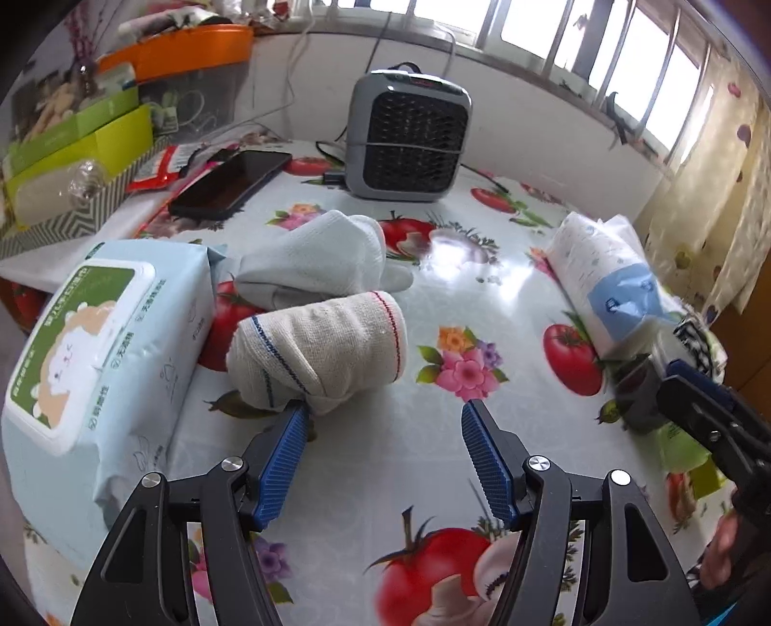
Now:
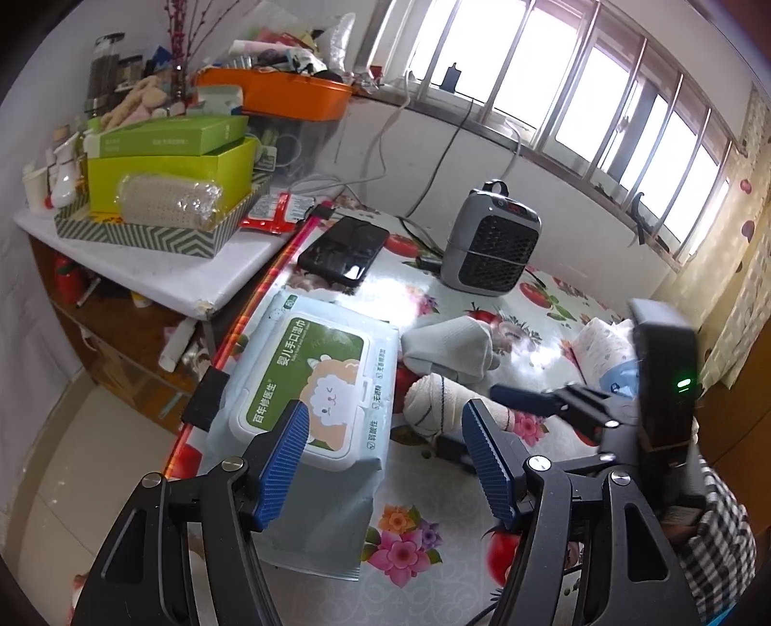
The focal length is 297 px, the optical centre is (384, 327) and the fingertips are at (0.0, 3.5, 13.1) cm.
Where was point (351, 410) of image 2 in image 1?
[80, 372]
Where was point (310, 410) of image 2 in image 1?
[46, 377]
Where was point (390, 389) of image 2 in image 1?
[154, 336]
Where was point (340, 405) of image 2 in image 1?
[72, 366]
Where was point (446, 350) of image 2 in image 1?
[292, 262]
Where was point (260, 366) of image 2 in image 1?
[35, 331]
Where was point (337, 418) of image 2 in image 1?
[64, 384]
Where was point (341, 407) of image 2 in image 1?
[72, 368]
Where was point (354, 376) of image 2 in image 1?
[101, 323]
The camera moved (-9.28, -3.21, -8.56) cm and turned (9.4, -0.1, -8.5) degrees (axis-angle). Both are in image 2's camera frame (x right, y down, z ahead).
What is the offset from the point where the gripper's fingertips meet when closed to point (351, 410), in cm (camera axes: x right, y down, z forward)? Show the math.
In image 1: (80, 372)
Lens distortion: too large to triangulate
Estimated depth ≈ 14.6 cm
Right of the camera = (x - centre x) * depth / focal length = (351 - 384) * 14.6 / 297 = -1.6 cm
Down from the camera = (y - centre y) * depth / focal length = (410 - 327) * 14.6 / 297 = 4.1 cm
Offset = (right, down, depth) - fingertips = (-1.6, 4.1, 14.6) - (0.0, 3.5, 13.1) = (-1.6, 0.6, 1.5) cm
Between the fingers? maybe
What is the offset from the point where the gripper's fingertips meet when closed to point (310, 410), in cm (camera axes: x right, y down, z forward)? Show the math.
In image 1: (46, 377)
Lens distortion: too large to triangulate
Estimated depth ≈ 13.6 cm
Right of the camera ≈ -3.5 cm
Down from the camera ≈ 4.0 cm
Offset = (right, down, depth) - fingertips = (-3.5, 4.0, 13.6) - (0.0, 3.5, 13.1) = (-3.5, 0.5, 0.5) cm
Between the fingers? maybe
